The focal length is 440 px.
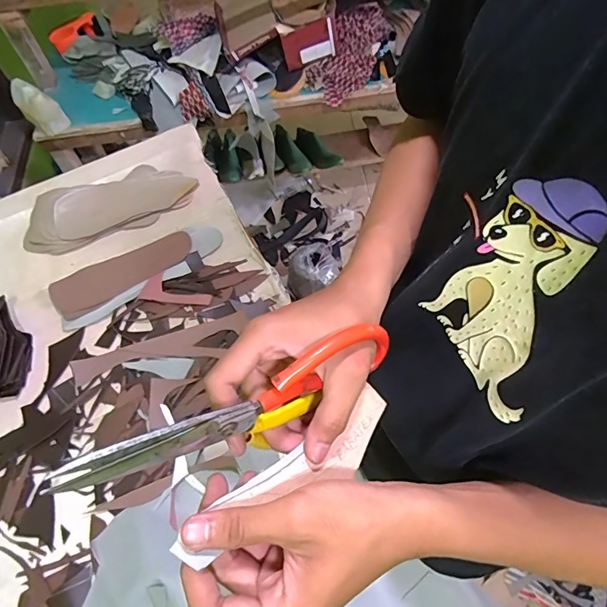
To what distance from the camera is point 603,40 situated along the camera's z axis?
0.174 m

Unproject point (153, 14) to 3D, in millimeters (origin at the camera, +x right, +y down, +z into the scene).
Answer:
(-410, -791, 1191)

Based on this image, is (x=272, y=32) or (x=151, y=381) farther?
(x=272, y=32)

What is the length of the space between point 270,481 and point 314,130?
1.390m

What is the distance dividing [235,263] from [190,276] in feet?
0.262

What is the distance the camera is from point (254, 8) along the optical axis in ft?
3.706

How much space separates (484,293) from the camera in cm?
27.1

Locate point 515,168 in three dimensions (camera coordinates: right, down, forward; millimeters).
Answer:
(107, -68, 218)

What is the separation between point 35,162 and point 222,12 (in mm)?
852

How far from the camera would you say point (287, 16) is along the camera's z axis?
1125mm

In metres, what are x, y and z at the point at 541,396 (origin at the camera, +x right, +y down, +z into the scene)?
(0.129, 0.050, 0.236)

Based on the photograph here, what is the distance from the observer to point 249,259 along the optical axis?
0.765 meters

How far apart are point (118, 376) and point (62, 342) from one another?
12.2cm

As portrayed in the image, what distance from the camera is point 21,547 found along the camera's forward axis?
1.878 feet

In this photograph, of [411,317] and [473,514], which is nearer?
[473,514]

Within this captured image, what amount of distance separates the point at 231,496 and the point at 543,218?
22.9cm

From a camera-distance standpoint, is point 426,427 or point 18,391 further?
point 18,391

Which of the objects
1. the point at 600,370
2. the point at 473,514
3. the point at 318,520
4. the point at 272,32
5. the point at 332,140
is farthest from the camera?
the point at 332,140

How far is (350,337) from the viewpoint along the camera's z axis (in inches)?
10.46

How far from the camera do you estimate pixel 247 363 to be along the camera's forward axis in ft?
0.877

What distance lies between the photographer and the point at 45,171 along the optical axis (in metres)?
1.562

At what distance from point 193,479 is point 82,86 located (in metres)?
1.083

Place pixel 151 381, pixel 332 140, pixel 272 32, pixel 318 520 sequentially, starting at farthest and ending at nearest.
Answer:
pixel 332 140, pixel 272 32, pixel 151 381, pixel 318 520
